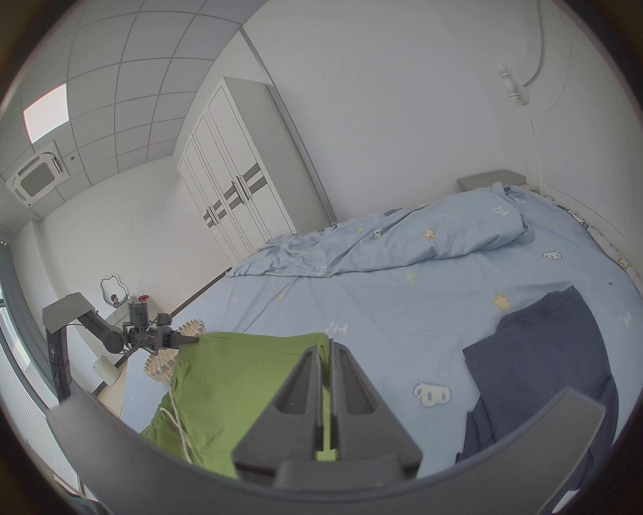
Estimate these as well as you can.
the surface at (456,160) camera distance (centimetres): 93.4
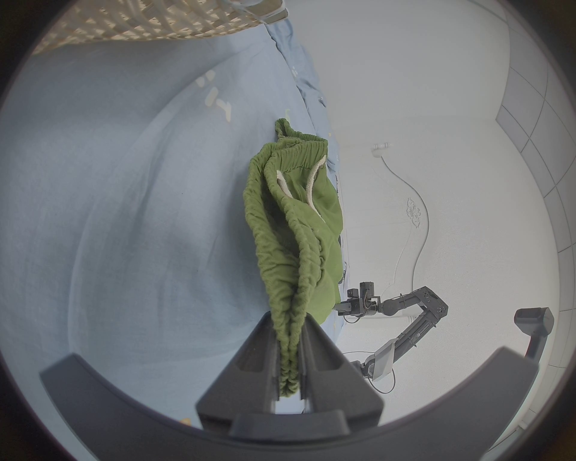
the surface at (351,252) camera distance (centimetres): 100.9
